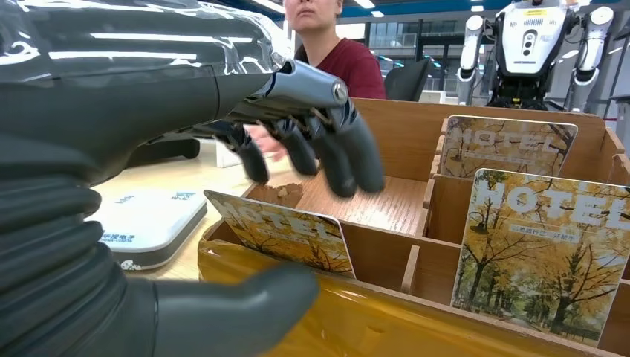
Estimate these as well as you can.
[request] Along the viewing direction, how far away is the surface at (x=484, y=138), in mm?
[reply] 160 millimetres.
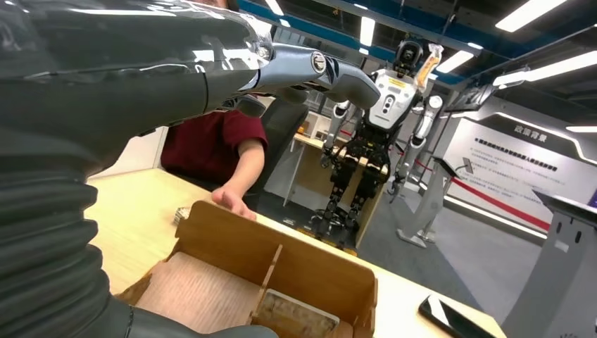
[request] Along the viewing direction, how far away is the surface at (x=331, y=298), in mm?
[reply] 306 millimetres.
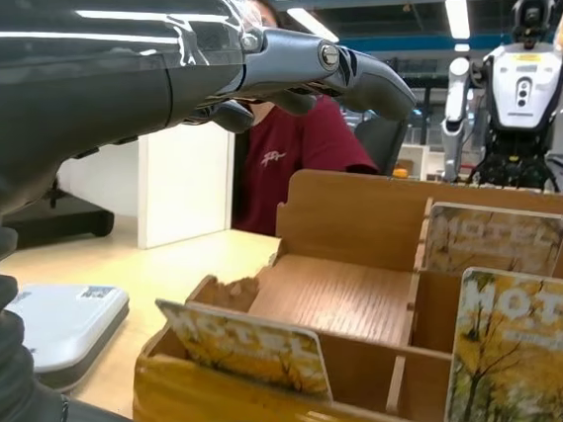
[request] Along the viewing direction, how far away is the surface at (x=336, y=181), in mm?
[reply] 287 millimetres.
